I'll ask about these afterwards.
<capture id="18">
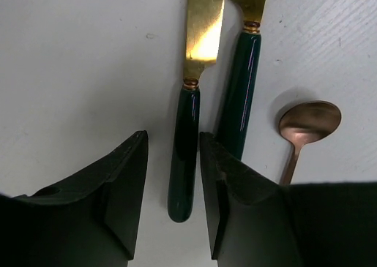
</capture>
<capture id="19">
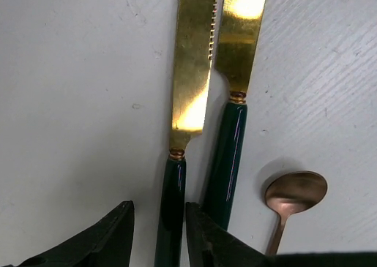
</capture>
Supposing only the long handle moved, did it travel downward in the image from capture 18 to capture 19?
yes
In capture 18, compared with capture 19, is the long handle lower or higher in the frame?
higher
